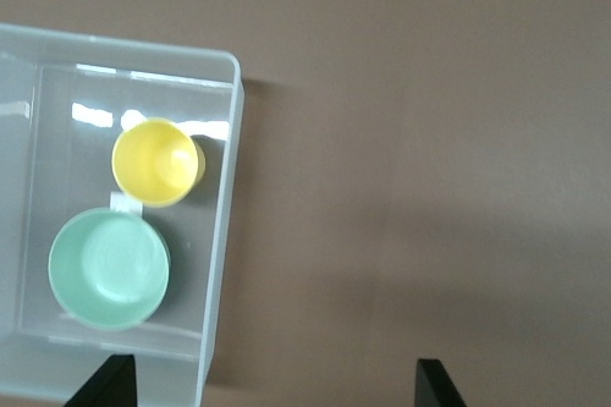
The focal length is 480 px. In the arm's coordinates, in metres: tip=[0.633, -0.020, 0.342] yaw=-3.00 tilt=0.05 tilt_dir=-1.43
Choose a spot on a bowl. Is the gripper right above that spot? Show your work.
Bowl: at (106, 270)
Spot straight below the gripper: (298, 252)
Gap right in the picture ≈ -0.205 m
Gap up in the picture ≈ -0.017 m
Picture right, in the arm's axes = (cos(yaw), sin(yaw)) = (cos(-3.00), sin(-3.00)) = (-0.990, -0.141)
Picture up, in the arm's axes = (-sin(yaw), cos(yaw)) = (0.141, -0.990)
Move = gap right · picture right + gap up · picture up = -0.205 · (-0.990, -0.141) + (-0.017) · (0.141, -0.990) = (0.201, 0.046) m
Target = tip + move = (0.633, -0.020) + (0.201, 0.046) = (0.834, 0.026) m
Length of the move = √(0.201² + 0.046²) = 0.206 m
Lined up (within 0.02 m)? 0.206 ≥ 0.02, so no
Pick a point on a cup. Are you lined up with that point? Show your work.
Cup: at (158, 160)
Spot straight below the gripper: (298, 252)
Gap right in the picture ≈ -0.136 m
Gap up in the picture ≈ 0.098 m
Picture right, in the arm's axes = (cos(yaw), sin(yaw)) = (cos(-3.00), sin(-3.00)) = (-0.990, -0.141)
Picture up, in the arm's axes = (-sin(yaw), cos(yaw)) = (0.141, -0.990)
Move = gap right · picture right + gap up · picture up = -0.136 · (-0.990, -0.141) + 0.098 · (0.141, -0.990) = (0.148, -0.078) m
Target = tip + move = (0.633, -0.020) + (0.148, -0.078) = (0.781, -0.098) m
Length of the move = √(0.148² + (-0.078)²) = 0.167 m
Lined up (within 0.02 m)? 0.167 ≥ 0.02, so no
